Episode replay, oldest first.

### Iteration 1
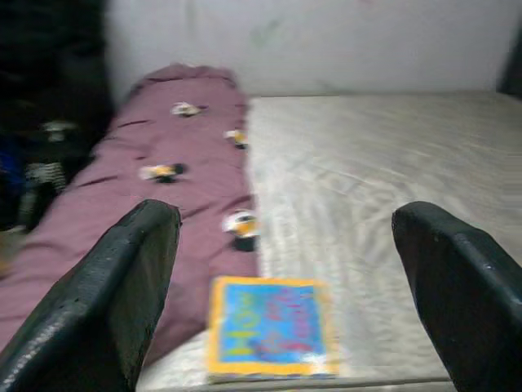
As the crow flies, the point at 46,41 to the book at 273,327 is 107.1 centimetres.
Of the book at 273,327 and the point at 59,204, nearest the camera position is the book at 273,327.
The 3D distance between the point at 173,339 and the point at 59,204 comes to 51.0 centimetres.
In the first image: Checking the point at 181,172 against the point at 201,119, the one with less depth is the point at 181,172.

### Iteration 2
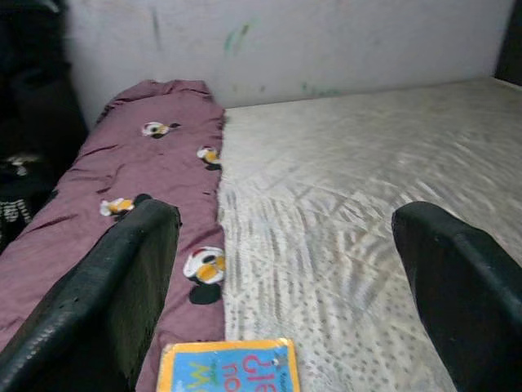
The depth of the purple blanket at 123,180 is 89.0 centimetres.
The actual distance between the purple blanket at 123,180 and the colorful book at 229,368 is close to 61.4 centimetres.
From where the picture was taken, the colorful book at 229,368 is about 43.9 centimetres away.
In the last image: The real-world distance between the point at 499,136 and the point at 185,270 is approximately 95.9 centimetres.
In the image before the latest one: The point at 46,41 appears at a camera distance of 101.6 centimetres.
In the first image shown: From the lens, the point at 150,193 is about 80.6 centimetres away.
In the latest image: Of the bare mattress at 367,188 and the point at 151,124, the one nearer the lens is the bare mattress at 367,188.
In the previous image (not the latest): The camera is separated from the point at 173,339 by 47.7 centimetres.
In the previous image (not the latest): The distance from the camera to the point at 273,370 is 44.8 centimetres.
